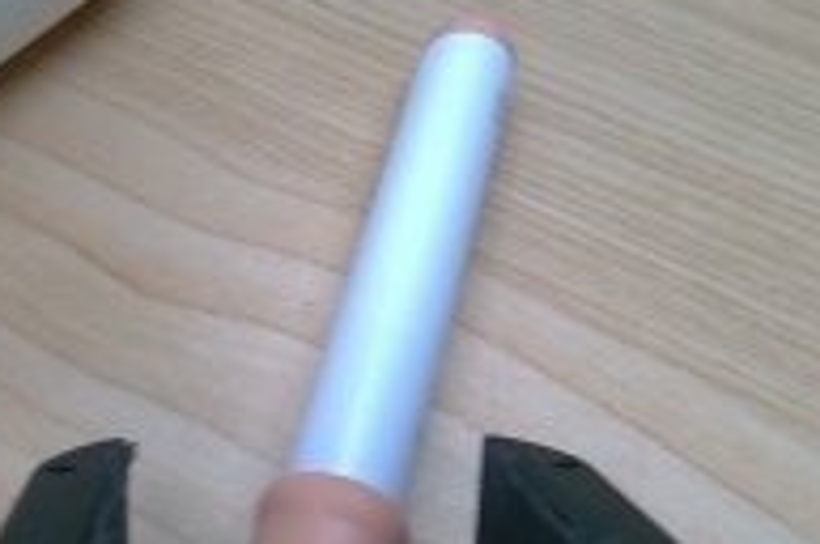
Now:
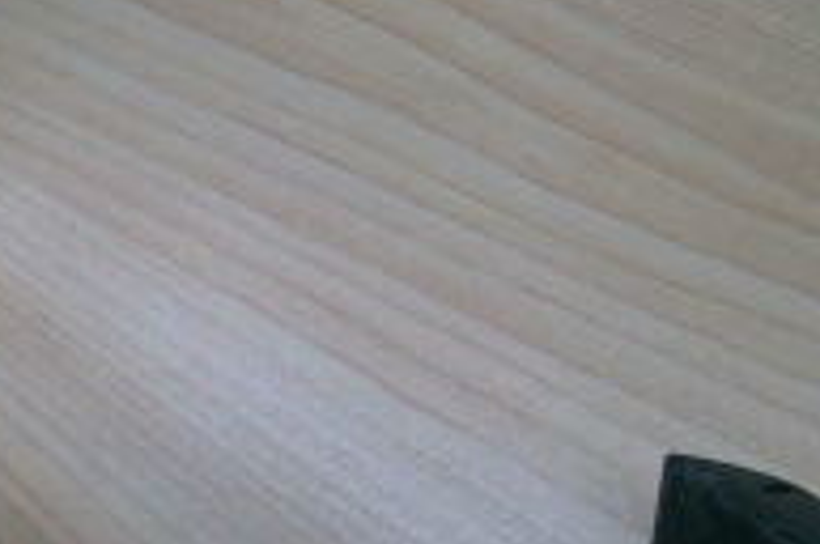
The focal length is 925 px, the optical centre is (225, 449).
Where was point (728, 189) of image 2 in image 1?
out of view
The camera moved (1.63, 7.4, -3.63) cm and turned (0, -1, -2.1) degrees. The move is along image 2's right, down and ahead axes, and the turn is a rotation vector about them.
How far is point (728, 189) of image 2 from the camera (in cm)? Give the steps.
Same point in image 1: out of view, so can't triangulate
Depth ≈ 13.6 cm
